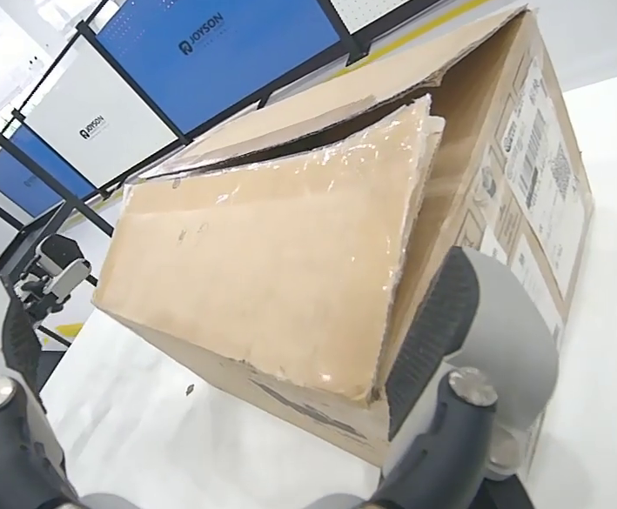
i need the depth for the surface at x=178, y=55

258.8 centimeters

Which is further into the scene, the surface at x=603, y=378 or the surface at x=82, y=487?

the surface at x=82, y=487

What's the distance to the surface at x=246, y=433 from the camera position?

38.8 centimeters

For this image, determine the depth of the surface at x=384, y=45.

226.9 centimeters

Check whether the surface at x=114, y=322 lies at a greater depth than the surface at x=585, y=110. Return a boolean.

true

